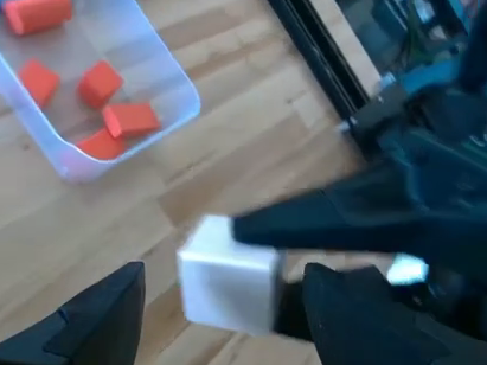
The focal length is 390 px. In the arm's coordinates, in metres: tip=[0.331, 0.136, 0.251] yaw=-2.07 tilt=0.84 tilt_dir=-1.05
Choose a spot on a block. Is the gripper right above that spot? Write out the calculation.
Block: pixel (229, 270)
Spot straight below the gripper: (181, 295)
Offset right in the picture ≈ 0.010 m
Offset up in the picture ≈ 0.008 m
Picture right, in the arm's axes = (cos(yaw), sin(yaw)) = (cos(-2.07), sin(-2.07)) = (-0.479, -0.878)
Picture up, in the arm's axes = (-sin(yaw), cos(yaw)) = (0.878, -0.479)
Move = offset right · picture right + offset up · picture up = 0.010 · (-0.479, -0.878) + 0.008 · (0.878, -0.479) = (0.002, -0.013) m
New position = tip + move = (0.331, 0.136) + (0.002, -0.013) = (0.333, 0.123) m
Distance to move = √(0.002² + (-0.013)²) = 0.013 m
Lined up (within 0.02 m)? 0.013 < 0.02, so yes
